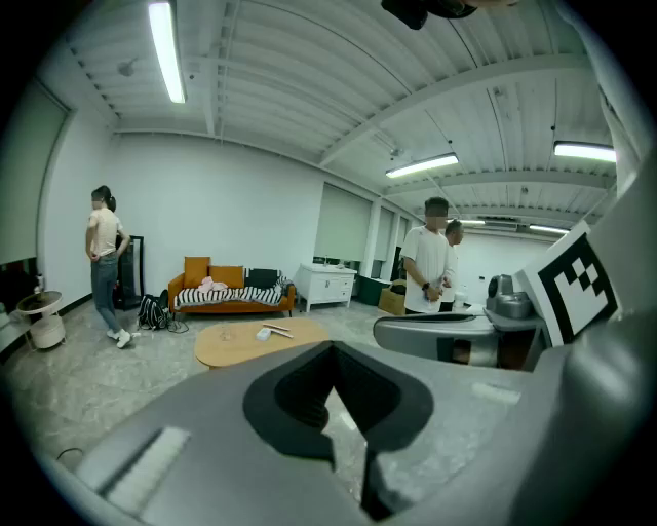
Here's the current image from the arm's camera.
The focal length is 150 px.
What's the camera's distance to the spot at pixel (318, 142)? 2.15 metres
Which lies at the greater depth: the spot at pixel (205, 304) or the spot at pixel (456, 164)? The spot at pixel (456, 164)
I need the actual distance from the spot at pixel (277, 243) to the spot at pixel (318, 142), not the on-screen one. 1.87 metres
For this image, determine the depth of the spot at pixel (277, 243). 2.62 metres
